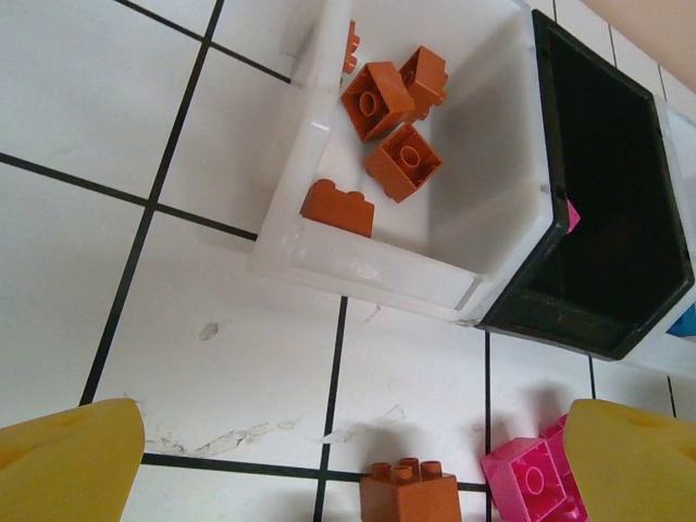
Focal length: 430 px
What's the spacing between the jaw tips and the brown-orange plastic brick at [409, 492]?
Around 0.103 m to the brown-orange plastic brick at [409, 492].
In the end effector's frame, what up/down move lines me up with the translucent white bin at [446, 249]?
The up/down move of the end effector in its own frame that lines it up with the translucent white bin at [446, 249] is 0.026 m down.
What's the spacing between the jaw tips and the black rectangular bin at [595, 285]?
Around 0.252 m to the black rectangular bin at [595, 285].
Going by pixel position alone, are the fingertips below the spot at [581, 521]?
No.
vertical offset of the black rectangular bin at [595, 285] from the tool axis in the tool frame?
The up/down move of the end effector in its own frame that lines it up with the black rectangular bin at [595, 285] is 0.067 m down.
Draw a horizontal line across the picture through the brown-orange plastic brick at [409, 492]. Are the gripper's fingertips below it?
No.
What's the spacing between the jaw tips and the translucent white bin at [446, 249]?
Around 0.158 m to the translucent white bin at [446, 249].
